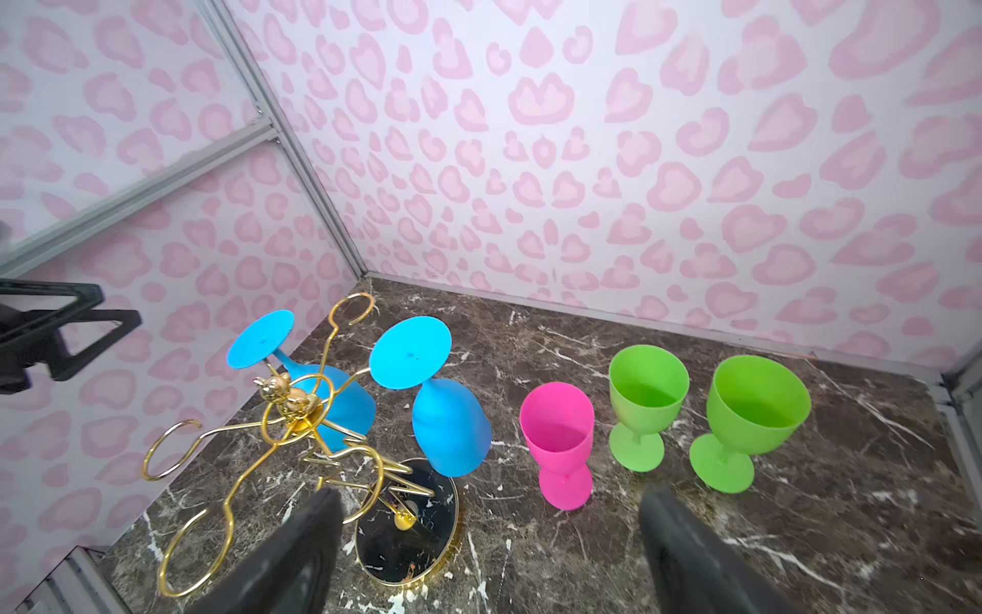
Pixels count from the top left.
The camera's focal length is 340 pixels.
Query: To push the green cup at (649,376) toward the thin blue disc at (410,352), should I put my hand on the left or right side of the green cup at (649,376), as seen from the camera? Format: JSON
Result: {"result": "right"}
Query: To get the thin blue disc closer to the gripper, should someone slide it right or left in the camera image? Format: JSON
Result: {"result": "right"}
